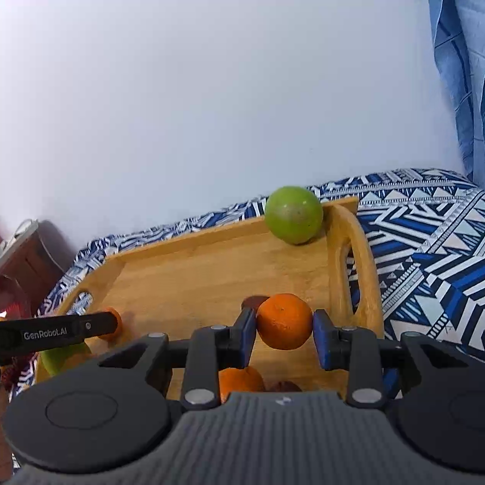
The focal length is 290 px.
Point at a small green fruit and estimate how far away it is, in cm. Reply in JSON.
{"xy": [293, 210], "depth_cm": 26.7}
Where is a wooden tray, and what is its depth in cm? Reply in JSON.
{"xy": [175, 287], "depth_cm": 29.7}
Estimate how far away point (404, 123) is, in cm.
42.4
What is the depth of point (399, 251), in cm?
26.1
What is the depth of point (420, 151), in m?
0.452
